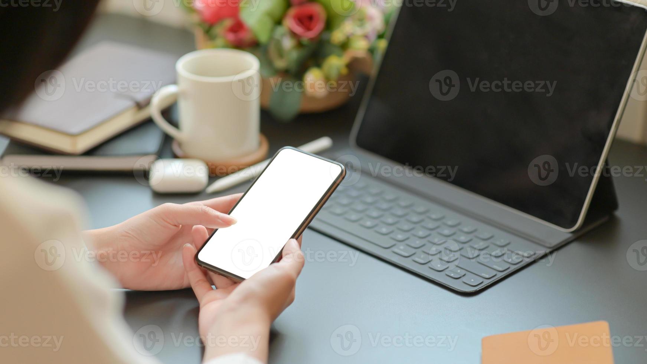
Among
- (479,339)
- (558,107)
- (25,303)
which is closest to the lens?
(25,303)

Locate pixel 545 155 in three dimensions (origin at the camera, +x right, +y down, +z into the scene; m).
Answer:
(0.28, -0.03, 0.73)

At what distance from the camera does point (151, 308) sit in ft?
1.95

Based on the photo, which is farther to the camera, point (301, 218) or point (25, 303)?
point (301, 218)

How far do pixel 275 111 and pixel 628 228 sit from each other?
54 cm

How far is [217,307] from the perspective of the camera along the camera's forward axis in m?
0.56

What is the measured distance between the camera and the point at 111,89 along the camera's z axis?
941mm

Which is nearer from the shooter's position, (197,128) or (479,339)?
(479,339)

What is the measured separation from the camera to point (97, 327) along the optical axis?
0.28m

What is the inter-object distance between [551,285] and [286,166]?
1.05 feet

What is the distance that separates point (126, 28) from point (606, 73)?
3.57 feet

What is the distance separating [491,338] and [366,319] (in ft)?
0.40

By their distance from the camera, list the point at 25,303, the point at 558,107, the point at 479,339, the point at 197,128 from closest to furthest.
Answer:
the point at 25,303
the point at 479,339
the point at 558,107
the point at 197,128

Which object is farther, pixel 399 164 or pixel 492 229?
pixel 399 164

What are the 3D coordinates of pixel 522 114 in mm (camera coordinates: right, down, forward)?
(255, -86, 751)

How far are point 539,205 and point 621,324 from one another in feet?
0.64

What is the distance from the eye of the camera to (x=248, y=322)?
1.65ft

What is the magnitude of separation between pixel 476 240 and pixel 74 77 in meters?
0.70

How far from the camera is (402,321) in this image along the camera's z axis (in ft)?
1.92

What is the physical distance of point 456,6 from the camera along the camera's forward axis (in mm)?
805

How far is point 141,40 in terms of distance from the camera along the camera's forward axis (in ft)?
4.30

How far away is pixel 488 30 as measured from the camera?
0.77m

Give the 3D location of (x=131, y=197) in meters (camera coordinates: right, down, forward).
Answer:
(-0.26, 0.02, 0.80)
